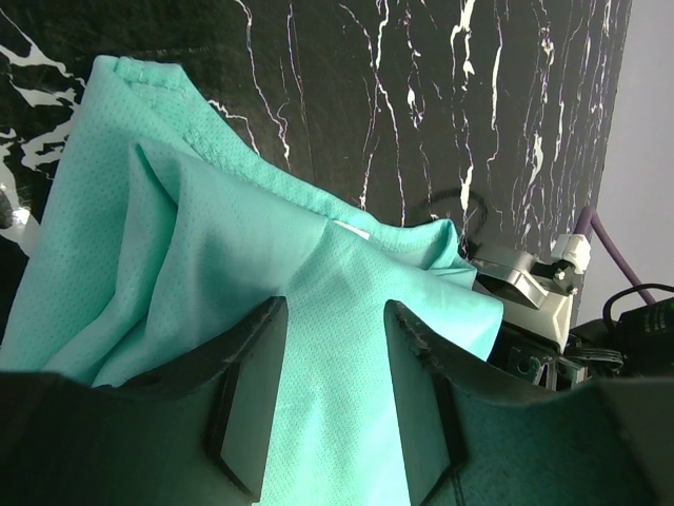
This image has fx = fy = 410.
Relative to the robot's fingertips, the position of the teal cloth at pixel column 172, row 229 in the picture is higher.
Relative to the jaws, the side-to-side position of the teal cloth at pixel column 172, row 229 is 4.3 cm left.
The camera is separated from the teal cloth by 11.0 cm.
